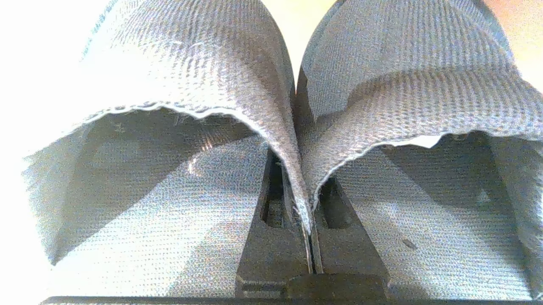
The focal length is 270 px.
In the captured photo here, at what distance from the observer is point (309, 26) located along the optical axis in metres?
0.284

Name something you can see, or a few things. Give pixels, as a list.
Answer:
- slippers [301, 131]

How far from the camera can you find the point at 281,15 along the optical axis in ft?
0.954

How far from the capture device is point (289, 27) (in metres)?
0.286
